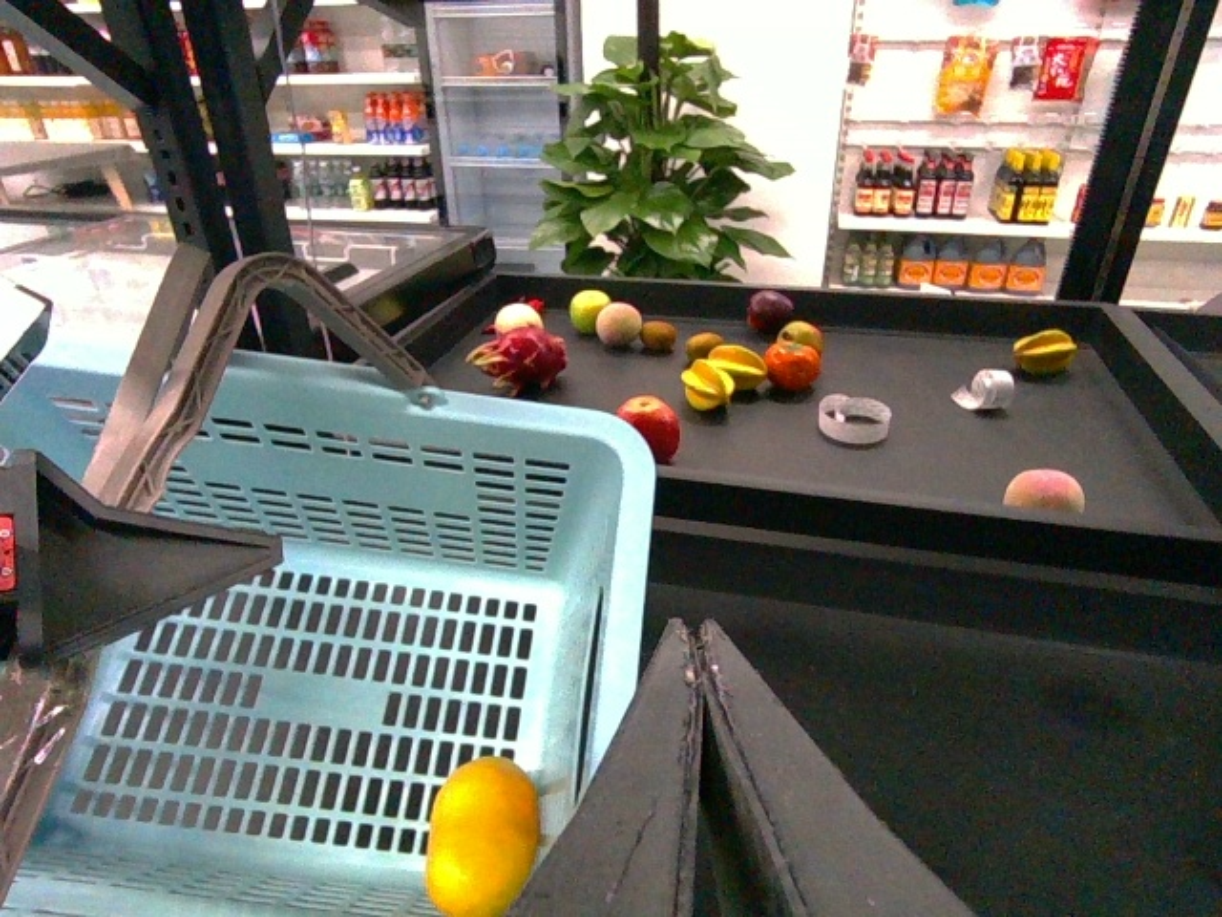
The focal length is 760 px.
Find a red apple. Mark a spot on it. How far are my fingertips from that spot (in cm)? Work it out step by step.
Where the fingertips would meet: at (671, 638), depth ≈ 10.0 cm
Red apple: at (646, 411), depth ≈ 98.2 cm
Ahead = object depth − fingertip depth = 98.2 − 10.0 = 88.2 cm
Right of the fingertips ≈ 3.7 cm
Down from the fingertips ≈ -9.5 cm
Straight-line distance = √(ahead² + right² + down²) = √(88.2² + 3.7² + (-9.5)²) = 88.8 cm
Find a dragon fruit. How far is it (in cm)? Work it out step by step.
Position in the image: (524, 358)
Edge pixels: (494, 386), (545, 331)
Size in pixels = √((545 − 494)² + (386 − 331)²) = 75 px
True size ≈ 11.9 cm
Depth = focal length × true size / size in pixels = 760 × 11.9 / 75 = 120.6 cm
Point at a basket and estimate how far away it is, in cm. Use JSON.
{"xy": [270, 744], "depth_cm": 48.5}
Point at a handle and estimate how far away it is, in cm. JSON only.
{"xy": [155, 419], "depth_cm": 28.5}
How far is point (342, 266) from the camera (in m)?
1.316
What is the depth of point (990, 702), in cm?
64.7
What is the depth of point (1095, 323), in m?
1.298
